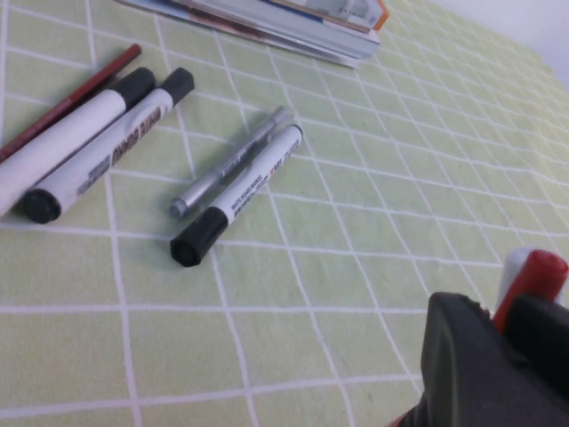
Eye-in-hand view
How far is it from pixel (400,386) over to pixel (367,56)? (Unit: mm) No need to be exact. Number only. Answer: 305
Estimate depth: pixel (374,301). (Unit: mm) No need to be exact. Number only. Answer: 301
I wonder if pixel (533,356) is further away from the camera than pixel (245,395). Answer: No
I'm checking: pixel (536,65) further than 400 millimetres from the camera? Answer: Yes
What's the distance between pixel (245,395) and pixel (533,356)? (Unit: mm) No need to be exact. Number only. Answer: 144
